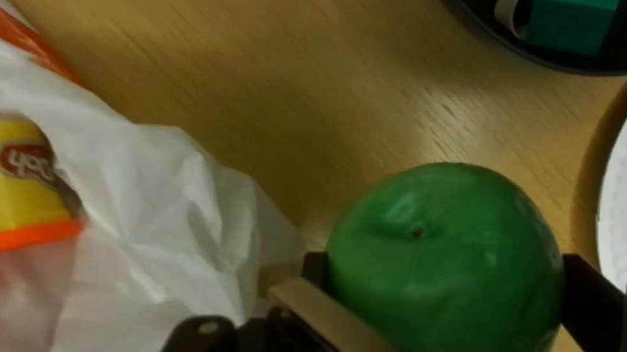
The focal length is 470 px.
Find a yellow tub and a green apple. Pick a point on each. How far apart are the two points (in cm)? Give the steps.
Yellow tub: pixel (3, 179), depth ≈ 20.0 cm
Green apple: pixel (449, 275), depth ≈ 12.5 cm
Offset in the image plane ≈ 17.7 cm
Depth offset = 20.0 - 12.5 = 7.5 cm
Distance = √(offset in the image plane² + depth offset²) = √(17.7² + 7.5²) = 19.2 cm
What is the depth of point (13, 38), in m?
0.216
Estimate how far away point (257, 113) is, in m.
0.244
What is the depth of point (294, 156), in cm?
24.9
